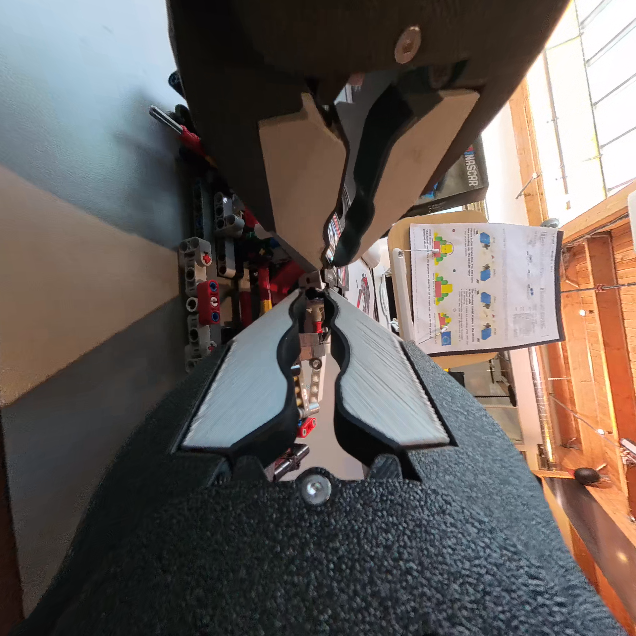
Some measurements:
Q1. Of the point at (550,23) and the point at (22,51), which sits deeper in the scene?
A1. the point at (22,51)

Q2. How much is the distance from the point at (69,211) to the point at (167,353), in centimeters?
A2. 7.0 cm

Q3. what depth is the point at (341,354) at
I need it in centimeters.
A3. 10.5 cm

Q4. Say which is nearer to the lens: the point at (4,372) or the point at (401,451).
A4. the point at (401,451)

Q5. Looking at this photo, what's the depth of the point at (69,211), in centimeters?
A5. 10.4 cm

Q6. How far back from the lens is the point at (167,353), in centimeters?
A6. 13.3 cm

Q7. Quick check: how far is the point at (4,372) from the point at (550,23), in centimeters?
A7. 17.7 cm

